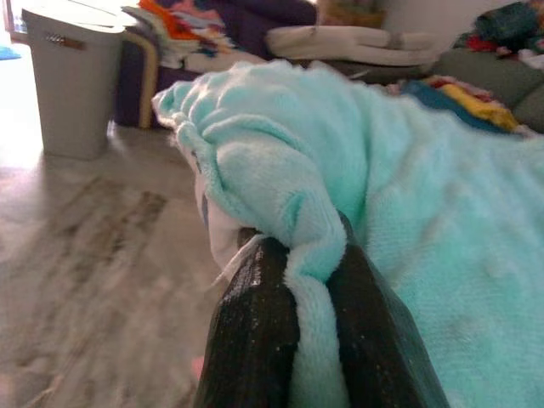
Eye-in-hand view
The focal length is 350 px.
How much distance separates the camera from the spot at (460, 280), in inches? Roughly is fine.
Maybe 4 in.
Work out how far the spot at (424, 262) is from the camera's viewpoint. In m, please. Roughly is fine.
Roughly 0.10 m.
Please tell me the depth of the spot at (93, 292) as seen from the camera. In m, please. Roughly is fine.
Close to 0.99 m.
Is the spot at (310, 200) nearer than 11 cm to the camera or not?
Yes
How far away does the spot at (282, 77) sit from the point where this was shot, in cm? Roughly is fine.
Approximately 13 cm.
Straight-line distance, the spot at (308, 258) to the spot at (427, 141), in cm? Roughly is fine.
Just about 10 cm.
